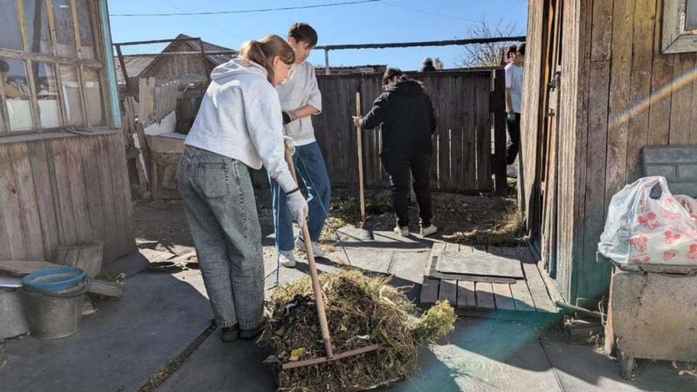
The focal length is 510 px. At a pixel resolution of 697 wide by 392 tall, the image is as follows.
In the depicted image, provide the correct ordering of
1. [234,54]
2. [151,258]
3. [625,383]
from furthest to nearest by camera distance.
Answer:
[234,54] > [151,258] > [625,383]

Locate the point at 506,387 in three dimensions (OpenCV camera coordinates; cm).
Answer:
(80, 97, 258)

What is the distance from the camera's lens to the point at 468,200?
673 centimetres

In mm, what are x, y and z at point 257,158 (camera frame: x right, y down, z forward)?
(-538, -224, 3014)

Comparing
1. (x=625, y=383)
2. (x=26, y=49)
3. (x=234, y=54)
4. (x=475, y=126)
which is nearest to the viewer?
(x=625, y=383)

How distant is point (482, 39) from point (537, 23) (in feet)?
6.97

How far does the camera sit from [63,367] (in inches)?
112

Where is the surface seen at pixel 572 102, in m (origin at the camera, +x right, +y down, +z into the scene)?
(1.35, -0.57, 3.08)

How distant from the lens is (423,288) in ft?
12.0

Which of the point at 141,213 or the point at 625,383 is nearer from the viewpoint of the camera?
the point at 625,383

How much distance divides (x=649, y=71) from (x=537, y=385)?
1873 millimetres

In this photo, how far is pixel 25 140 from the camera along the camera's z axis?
3.70m

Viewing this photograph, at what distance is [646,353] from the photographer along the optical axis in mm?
2627

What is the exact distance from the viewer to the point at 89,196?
430 centimetres

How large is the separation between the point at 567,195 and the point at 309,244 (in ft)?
5.62

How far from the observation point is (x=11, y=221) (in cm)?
359

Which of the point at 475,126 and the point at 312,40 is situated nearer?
the point at 312,40

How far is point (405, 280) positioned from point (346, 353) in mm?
1626

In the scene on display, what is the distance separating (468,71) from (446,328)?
464cm

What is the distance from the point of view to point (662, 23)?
2830 millimetres

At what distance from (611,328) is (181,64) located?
1233cm

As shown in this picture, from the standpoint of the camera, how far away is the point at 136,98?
29.2ft
